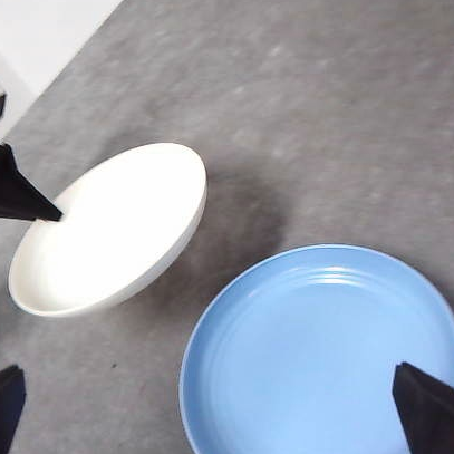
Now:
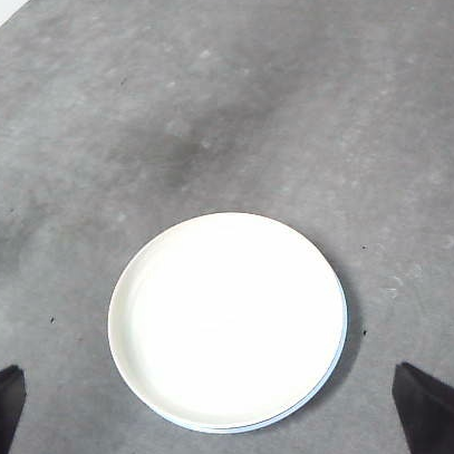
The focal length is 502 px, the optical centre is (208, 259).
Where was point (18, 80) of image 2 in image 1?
[88, 109]
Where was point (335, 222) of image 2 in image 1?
[441, 233]
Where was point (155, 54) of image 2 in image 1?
[222, 60]
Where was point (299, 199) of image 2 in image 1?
[393, 206]
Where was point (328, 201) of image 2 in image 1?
[431, 206]
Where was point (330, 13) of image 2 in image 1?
out of view
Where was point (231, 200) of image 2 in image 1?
[308, 214]
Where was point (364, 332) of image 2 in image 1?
out of view
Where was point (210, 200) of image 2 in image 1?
[283, 216]
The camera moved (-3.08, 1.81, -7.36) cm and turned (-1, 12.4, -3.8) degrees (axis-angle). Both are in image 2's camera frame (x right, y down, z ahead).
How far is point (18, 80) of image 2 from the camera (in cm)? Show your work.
Match in image 1: (88, 109)
Lens distortion: small
Corrected for the turn = (88, 109) rotated by (1, -12.4, 3.8) degrees = (-24, 75)
Shift in x = -24 - 18 = -42 px
Pixels from centre = -24 - 208 = -232 px
Depth = (focal length * move right - pixels from centre * move ahead) / shift = (502 * (-3.08) - (-232) * (-7.36)) / (-42) = (-1546.16 - 1707.52) / (-42) = -3253.68 / (-42) = 77.5 cm
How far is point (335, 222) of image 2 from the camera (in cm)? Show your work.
Match in image 1: (441, 233)
Lens distortion: small
Corrected for the turn = (441, 233) rotated by (1, -12.4, 3.8) degrees = (321, 237)
Shift in y = 237 - 222 = 15 px
Pixels from centre = 237 - 259 = -22 px
Depth = (focal length * move down - pixels from centre * move ahead) / shift = (502 * 1.81 - (-22) * (-7.36)) / 15 = (908.62 - 161.92) / 15 = 746.7 / 15 = 49.8 cm
